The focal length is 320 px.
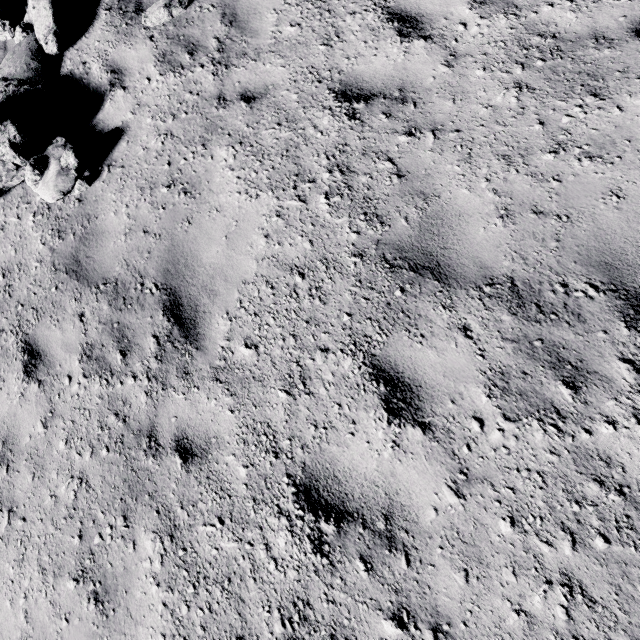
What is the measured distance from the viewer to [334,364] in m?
2.81

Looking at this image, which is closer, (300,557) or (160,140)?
(300,557)

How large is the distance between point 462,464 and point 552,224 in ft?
6.94

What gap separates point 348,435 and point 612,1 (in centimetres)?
492

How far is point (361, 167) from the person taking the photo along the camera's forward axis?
11.0ft

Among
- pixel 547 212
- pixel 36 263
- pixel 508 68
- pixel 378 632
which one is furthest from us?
pixel 36 263

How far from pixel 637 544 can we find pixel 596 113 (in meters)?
3.42

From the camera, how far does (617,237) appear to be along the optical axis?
8.34 feet

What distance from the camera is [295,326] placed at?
3018 mm

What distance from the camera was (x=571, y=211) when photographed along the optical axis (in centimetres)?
270

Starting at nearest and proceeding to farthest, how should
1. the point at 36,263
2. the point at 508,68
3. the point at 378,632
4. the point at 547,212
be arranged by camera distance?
the point at 378,632 < the point at 547,212 < the point at 508,68 < the point at 36,263

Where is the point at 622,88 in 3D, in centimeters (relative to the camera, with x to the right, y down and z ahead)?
(272, -208, 288)

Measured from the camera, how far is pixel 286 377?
2.91 meters

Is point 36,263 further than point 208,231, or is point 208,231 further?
point 36,263

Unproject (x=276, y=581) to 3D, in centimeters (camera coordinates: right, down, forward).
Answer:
(-34, 203, 249)

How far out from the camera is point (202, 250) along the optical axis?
3.59 m

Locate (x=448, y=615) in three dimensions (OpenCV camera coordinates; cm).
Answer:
(86, 198, 214)

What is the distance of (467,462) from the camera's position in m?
2.36

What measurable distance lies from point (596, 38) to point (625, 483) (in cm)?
400

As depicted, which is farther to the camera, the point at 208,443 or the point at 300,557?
the point at 208,443

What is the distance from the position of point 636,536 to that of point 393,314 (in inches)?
83.1

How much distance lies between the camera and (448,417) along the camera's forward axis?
8.11 ft

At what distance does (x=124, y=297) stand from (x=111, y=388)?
1024 millimetres
